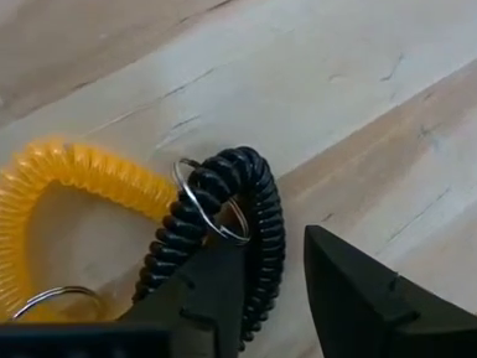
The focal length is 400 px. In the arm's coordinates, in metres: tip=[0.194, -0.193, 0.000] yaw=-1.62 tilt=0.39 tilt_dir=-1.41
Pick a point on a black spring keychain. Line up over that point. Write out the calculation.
Black spring keychain: pixel (260, 212)
Spot straight below the gripper: (275, 241)
Error right in the picture: about -0.009 m
Error up in the picture: about 0.013 m
Picture right, in the arm's axes = (cos(yaw), sin(yaw)) = (cos(-1.62), sin(-1.62)) = (-0.049, -0.999)
Picture up, in the arm's axes = (-sin(yaw), cos(yaw)) = (0.999, -0.049)
Move = error right * picture right + error up * picture up = -0.009 * (-0.049, -0.999) + 0.013 * (0.999, -0.049) = (0.013, 0.008) m
New position = tip + move = (0.194, -0.193) + (0.013, 0.008) = (0.207, -0.185) m
Length of the move = sqrt(0.013^2 + 0.008^2) = 0.015 m
Lined up to begin with (within 0.02 m)? 0.015 < 0.02, so yes
